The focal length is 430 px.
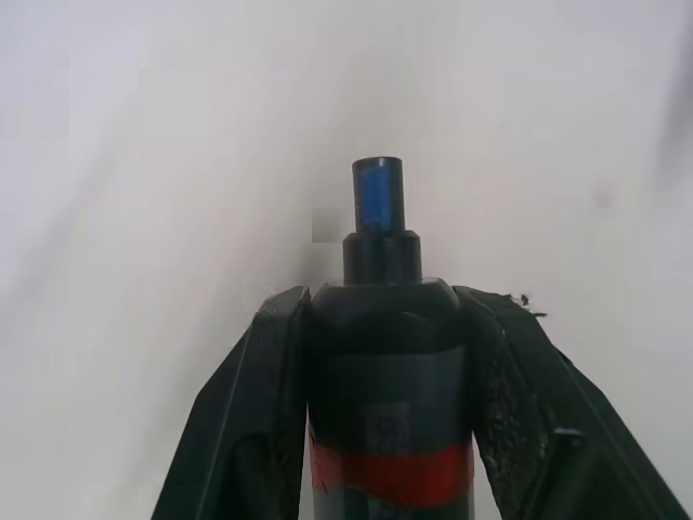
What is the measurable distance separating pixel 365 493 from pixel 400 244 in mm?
47

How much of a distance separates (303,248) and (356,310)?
0.260ft

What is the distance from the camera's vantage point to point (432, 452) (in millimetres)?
76

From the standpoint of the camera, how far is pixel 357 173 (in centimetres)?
8.6

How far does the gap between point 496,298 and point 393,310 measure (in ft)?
0.070

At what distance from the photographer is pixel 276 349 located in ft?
0.231

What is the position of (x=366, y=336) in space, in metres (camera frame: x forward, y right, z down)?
(0.076, 0.004, 0.013)

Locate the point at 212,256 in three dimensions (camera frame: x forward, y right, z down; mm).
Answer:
(154, -48, -2)

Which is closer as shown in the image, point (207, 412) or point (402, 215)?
point (207, 412)

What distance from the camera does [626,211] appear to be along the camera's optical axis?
0.156 metres

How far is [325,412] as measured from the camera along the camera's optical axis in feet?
0.265

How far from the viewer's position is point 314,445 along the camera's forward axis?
0.284ft

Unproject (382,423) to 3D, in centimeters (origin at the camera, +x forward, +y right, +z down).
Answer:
(7.5, 0.6, 2.8)

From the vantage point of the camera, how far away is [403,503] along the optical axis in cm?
7.6

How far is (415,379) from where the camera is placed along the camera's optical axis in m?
0.074

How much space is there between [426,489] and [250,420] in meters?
0.036

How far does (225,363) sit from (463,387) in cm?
4.3

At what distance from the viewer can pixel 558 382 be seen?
0.062 metres

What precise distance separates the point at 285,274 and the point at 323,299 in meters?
0.069
